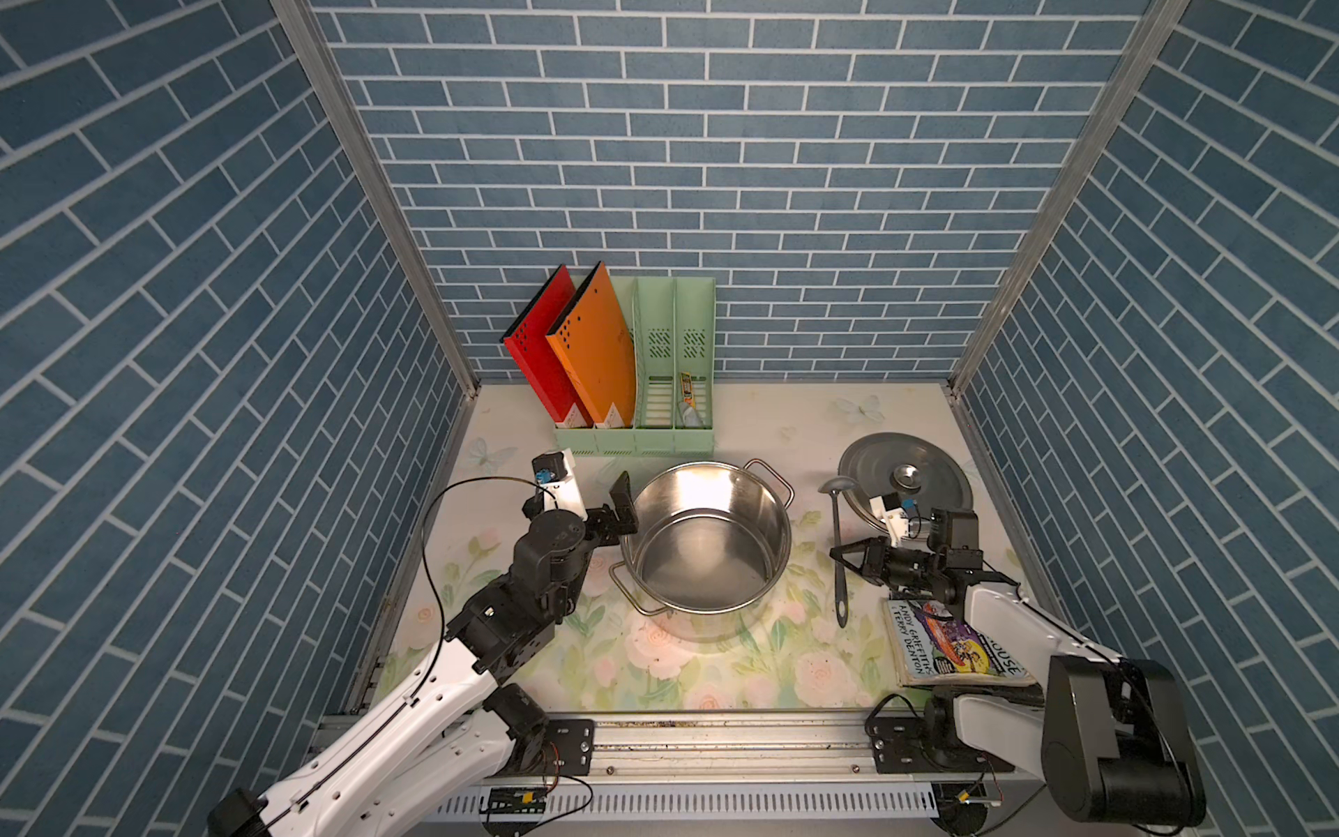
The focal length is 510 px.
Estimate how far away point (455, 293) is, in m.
1.075
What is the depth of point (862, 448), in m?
1.110
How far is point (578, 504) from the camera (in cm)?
62.3
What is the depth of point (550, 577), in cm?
52.9
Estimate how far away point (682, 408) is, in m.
1.156
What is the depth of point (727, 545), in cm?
95.6
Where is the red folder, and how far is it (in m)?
(527, 336), 0.906 m
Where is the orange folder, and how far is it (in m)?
(593, 340), 0.909 m
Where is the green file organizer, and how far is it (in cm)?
(673, 322), 110.6 cm
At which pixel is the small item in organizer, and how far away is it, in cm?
(691, 415), 114.7 cm
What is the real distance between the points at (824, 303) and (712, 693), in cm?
78.3
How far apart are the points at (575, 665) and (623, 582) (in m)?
0.204
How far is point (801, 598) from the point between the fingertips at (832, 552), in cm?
10.9
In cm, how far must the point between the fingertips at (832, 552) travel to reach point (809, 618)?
12.3
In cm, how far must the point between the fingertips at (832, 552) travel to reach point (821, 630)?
13.5
